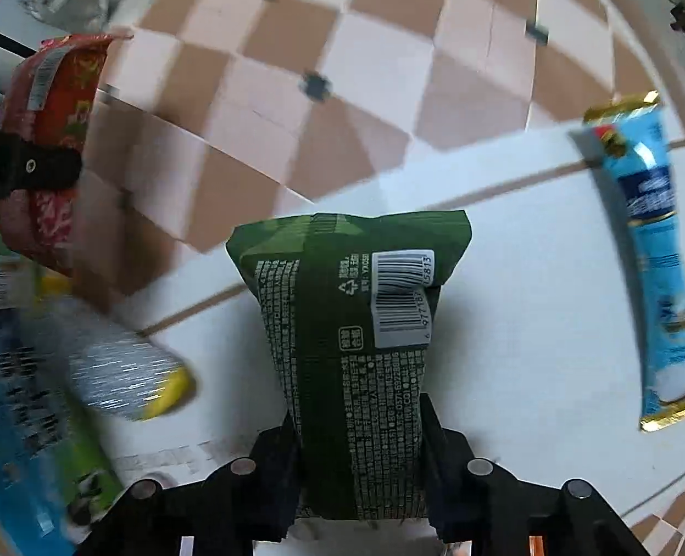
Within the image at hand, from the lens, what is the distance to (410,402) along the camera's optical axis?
8.4 cm

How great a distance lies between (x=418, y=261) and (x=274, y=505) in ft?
0.24

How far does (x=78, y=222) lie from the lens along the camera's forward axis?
0.16 m

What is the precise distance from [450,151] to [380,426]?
11.0cm

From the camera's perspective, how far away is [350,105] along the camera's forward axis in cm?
13.5

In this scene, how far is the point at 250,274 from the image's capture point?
0.316 feet

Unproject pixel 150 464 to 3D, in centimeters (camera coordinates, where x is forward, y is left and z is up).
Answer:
(17.0, 12.8, -11.7)

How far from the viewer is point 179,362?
0.15 meters

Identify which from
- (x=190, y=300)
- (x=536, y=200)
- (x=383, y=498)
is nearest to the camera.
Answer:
(x=383, y=498)

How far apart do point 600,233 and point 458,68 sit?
99 millimetres

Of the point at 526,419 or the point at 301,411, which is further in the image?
the point at 526,419

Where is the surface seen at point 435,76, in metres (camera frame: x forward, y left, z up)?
(0.128, -0.040, 0.092)

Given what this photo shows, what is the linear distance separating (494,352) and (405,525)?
0.356 feet

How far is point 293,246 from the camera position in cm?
10.0

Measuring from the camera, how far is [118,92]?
152 millimetres

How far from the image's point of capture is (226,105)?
0.14m

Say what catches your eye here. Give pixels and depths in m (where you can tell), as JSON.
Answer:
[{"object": "white table", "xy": [528, 284], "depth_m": 0.130}, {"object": "long light-blue packet", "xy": [649, 273]}, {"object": "dark green soft packet", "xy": [352, 338], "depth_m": 0.086}, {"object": "blue-green pack", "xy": [22, 371]}]

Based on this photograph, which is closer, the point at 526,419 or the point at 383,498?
the point at 383,498
